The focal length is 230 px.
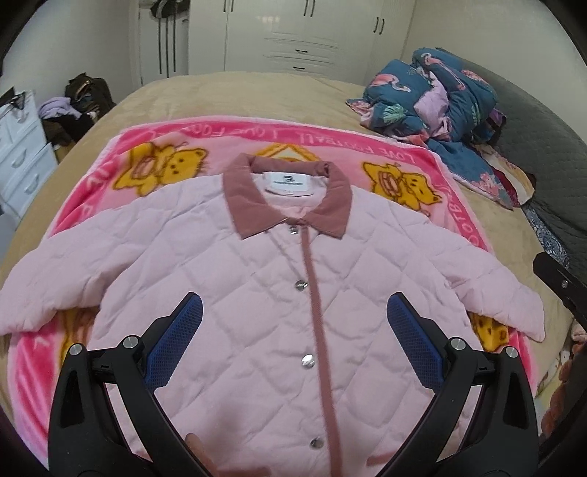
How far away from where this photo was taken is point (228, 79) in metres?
1.054

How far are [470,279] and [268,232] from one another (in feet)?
1.143

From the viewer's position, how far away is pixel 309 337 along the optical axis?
0.243m

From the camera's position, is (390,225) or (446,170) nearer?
(390,225)

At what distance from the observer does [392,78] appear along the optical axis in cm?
77.7

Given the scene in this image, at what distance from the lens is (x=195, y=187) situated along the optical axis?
362 mm

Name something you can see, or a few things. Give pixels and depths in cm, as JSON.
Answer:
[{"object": "pink cartoon blanket", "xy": [294, 139], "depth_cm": 57.3}, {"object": "tan bed cover", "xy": [220, 88], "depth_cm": 90.7}, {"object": "darker pink collar", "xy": [251, 214], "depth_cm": 34.3}, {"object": "pale pink quilted jacket", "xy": [239, 279], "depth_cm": 28.2}]

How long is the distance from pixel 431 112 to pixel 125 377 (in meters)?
1.064

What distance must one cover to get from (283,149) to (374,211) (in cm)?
27.8

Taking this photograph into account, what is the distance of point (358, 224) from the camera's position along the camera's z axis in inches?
14.58

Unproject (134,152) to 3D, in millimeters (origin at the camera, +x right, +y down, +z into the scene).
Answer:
(-380, -195, 417)

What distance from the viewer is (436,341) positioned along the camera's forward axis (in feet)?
0.219

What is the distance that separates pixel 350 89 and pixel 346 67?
126.0 cm

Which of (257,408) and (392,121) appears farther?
(392,121)

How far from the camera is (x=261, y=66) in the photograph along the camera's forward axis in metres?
1.904

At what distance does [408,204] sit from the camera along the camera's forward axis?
47.8 centimetres

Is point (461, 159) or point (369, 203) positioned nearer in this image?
point (369, 203)

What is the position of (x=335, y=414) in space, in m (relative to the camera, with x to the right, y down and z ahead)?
(0.045, 0.193, 0.182)
